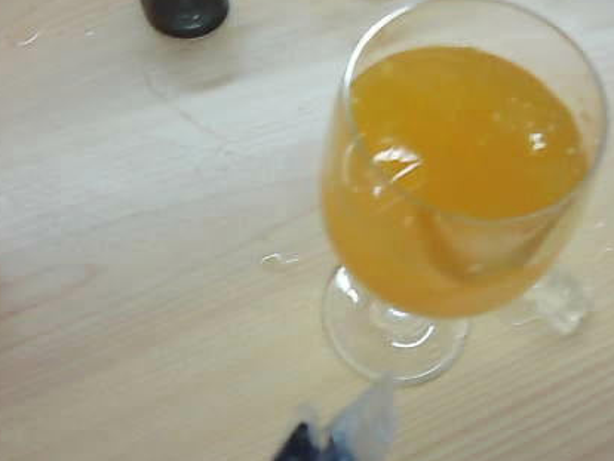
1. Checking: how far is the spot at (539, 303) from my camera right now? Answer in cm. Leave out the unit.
33.6
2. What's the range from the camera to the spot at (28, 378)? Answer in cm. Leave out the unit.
33.0
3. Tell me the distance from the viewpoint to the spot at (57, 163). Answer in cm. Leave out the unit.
36.9
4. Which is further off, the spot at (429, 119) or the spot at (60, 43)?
spot at (60, 43)
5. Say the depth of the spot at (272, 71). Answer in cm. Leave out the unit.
38.8
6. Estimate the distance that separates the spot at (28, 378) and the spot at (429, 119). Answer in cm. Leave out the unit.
24.3
